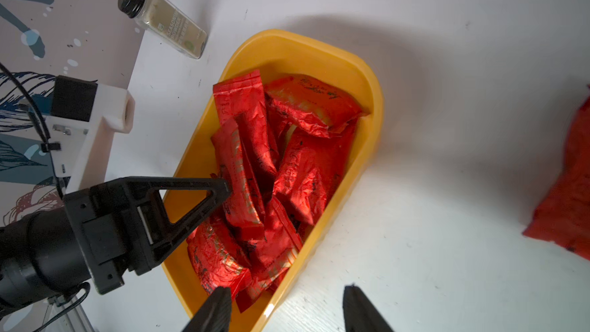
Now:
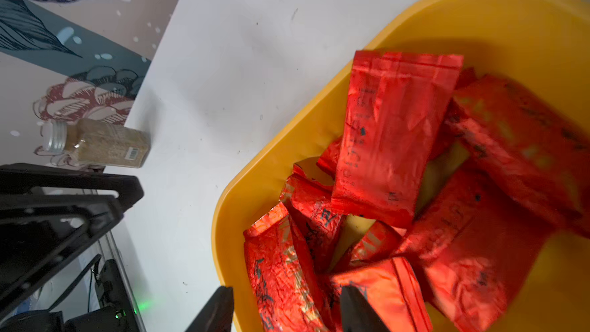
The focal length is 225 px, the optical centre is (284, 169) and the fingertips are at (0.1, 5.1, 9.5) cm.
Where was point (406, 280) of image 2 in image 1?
[280, 211]
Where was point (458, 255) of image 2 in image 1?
[301, 179]
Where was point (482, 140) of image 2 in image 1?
[282, 108]
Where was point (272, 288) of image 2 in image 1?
[205, 261]
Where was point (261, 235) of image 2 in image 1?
[195, 233]
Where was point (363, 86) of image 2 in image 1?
[222, 102]
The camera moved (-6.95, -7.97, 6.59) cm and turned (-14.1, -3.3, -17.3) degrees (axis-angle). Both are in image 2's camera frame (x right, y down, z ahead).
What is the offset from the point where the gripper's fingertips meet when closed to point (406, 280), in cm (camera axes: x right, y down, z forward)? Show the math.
In image 1: (280, 211)
Lens distortion: small
Without the rotation = (280, 211) rotated by (14.1, 3.3, 17.3) degrees = (289, 155)
Shift in y = 155 − 280 = -125 px
Pixels from centre = 155 − 169 = -14 px
Depth = (focal length × move down − pixels from centre × move ahead) / shift = (225 × (-7.97) − (-14) × 6.59) / (-125) = (-1793.25 − (-92.26)) / (-125) = -1700.99 / (-125) = 13.6 cm
Right of the camera ≈ 7.4 cm
Down from the camera ≈ 6.3 cm
Offset = (right, down, depth) − fingertips = (7.4, 6.3, 13.6) − (0.1, 5.1, 9.5) = (7.3, 1.2, 4.1) cm
Would closing now pinch that exact spot? no
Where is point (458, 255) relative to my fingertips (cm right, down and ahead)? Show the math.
In image 1: (301, 179)
Lens distortion: small
Without the rotation = (301, 179) rotated by (14.1, 3.3, 17.3) degrees = (319, 131)
Shift in x = 319 − 458 = -139 px
Pixels from centre = 319 − 284 = 35 px
Depth = (focal length × move right − pixels from centre × move ahead) / shift = (225 × (-6.95) − 35 × 6.59) / (-139) = (-1563.75 − 230.65) / (-139) = -1794.4 / (-139) = 12.9 cm
Right of the camera ≈ 10.1 cm
Down from the camera ≈ 4.6 cm
Offset = (right, down, depth) − fingertips = (10.1, 4.6, 12.9) − (0.1, 5.1, 9.5) = (10.0, -0.5, 3.4) cm
Would closing now pinch that exact spot? no
